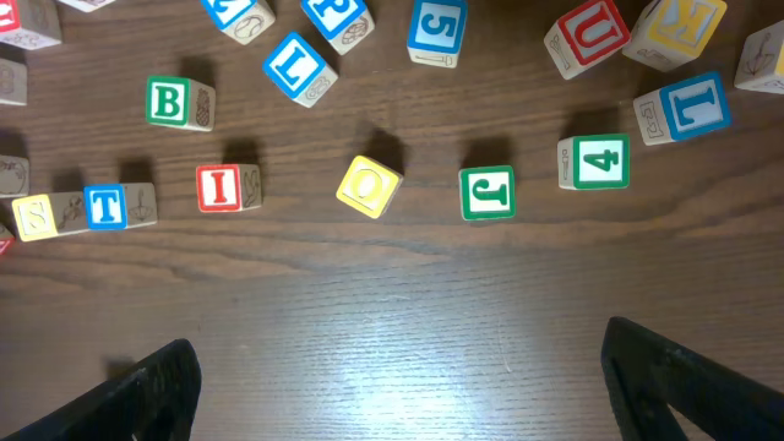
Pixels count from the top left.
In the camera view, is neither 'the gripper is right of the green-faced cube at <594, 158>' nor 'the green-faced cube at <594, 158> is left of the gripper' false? No.
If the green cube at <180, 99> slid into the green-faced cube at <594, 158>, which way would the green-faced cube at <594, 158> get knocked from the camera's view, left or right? Right.
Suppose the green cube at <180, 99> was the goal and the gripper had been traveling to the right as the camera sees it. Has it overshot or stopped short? Overshot.
